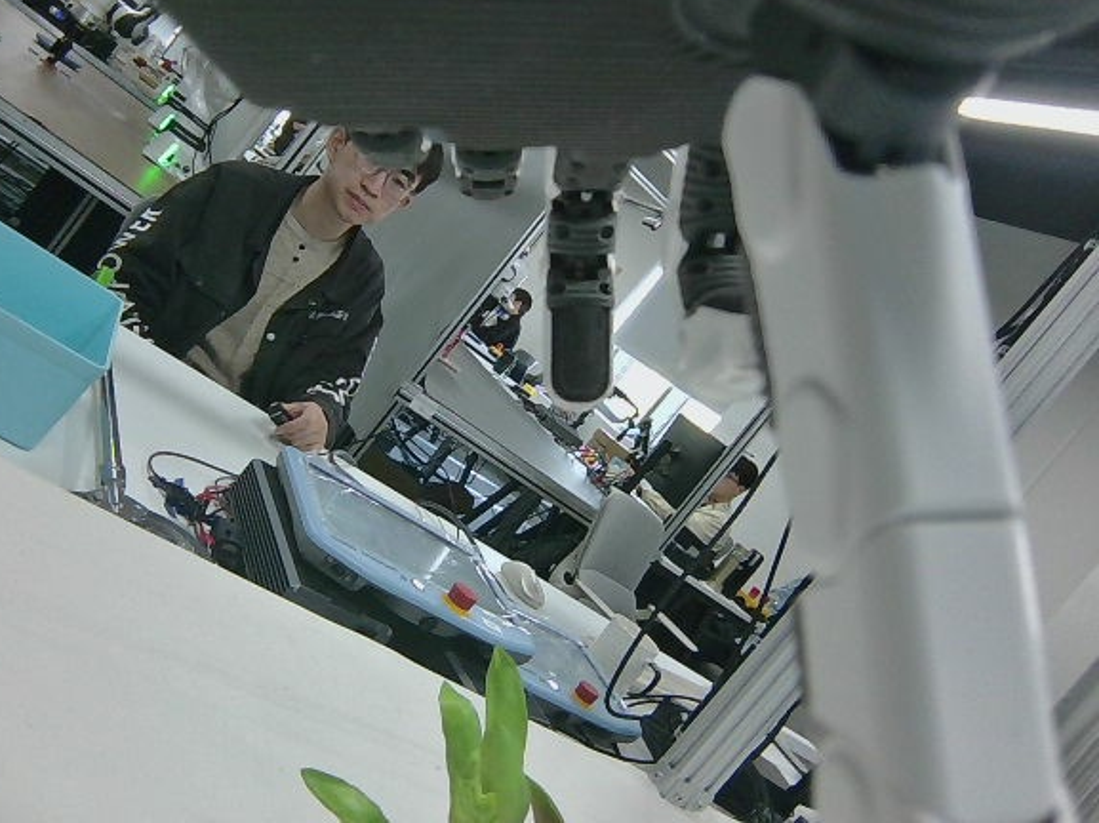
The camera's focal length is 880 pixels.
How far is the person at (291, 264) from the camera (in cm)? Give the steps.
Physical span ≈ 47.4 cm
Endpoints: (141, 205), (382, 300)
Apparent span = √((382 − 141)² + (300 − 205)²) = 259 px
Distance = focal length × physical span / apparent span = 880 × 47.4 / 259 = 161.1 cm
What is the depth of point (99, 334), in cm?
91.9
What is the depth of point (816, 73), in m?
0.07
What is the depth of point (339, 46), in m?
0.08
